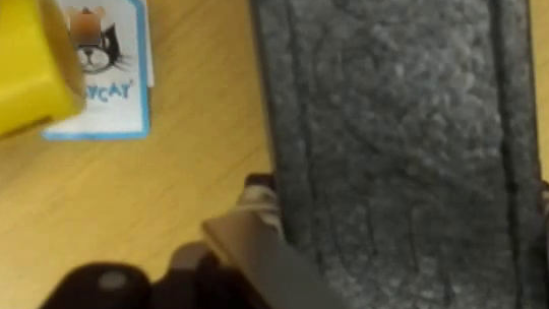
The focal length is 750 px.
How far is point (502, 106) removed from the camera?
13.5 centimetres

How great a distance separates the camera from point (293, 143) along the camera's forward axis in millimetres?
138

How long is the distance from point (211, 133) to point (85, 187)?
4.1cm

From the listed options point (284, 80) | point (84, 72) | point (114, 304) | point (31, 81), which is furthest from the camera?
point (84, 72)

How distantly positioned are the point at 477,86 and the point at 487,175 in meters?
0.02

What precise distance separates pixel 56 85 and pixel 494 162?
103 millimetres

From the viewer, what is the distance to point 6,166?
8.62 inches

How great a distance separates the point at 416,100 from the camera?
134mm

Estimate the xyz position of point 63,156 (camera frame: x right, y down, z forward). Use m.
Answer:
(-0.062, 0.000, 0.218)

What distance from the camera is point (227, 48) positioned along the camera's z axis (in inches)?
8.24

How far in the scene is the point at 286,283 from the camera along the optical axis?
0.11 metres

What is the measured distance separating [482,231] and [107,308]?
0.07 m

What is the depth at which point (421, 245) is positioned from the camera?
14.1 cm

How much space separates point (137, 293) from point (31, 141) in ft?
0.40

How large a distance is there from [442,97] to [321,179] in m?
0.03

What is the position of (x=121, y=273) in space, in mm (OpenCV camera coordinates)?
(-23, 18, 113)

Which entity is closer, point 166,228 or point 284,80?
point 284,80

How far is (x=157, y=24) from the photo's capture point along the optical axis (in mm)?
208

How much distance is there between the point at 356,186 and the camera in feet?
0.46

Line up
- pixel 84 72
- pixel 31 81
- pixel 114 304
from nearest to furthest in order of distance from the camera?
pixel 114 304
pixel 31 81
pixel 84 72

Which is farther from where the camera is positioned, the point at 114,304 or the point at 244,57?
the point at 244,57

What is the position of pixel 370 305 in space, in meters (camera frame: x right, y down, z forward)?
(0.018, 0.029, 0.144)

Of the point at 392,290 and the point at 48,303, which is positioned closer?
the point at 48,303
